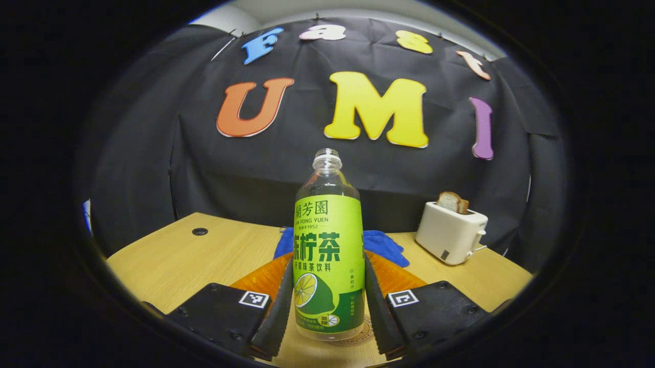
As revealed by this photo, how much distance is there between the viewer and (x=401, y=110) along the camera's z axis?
1.345 feet

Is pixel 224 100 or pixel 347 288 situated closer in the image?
pixel 347 288

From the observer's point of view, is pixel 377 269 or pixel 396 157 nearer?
pixel 377 269

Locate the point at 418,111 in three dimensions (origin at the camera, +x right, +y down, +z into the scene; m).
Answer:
(0.291, -0.278, 0.407)

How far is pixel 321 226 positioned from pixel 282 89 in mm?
533

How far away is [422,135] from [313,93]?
371mm

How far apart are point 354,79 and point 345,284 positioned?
21.91 inches

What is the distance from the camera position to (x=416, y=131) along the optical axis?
16.53 inches

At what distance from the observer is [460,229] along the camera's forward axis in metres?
0.277

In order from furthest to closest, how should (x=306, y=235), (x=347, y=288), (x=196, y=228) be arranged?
(x=196, y=228) > (x=306, y=235) > (x=347, y=288)

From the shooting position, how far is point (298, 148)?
1.488 ft

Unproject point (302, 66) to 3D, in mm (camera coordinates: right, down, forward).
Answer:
(-85, -482, 413)

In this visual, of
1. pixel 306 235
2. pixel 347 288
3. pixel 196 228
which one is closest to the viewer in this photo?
pixel 347 288

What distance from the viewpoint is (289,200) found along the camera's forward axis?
489 millimetres

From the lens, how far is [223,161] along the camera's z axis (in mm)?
465

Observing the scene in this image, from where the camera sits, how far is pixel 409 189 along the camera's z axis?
451 millimetres

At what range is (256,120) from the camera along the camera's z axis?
44.9 centimetres

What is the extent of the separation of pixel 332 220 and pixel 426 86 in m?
0.619

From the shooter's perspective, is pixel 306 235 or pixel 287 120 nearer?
pixel 306 235

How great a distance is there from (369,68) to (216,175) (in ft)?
2.185

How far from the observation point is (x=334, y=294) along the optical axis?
0.086 m

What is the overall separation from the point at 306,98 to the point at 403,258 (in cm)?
58.6

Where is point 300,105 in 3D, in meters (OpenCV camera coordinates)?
(-0.080, -0.285, 0.435)
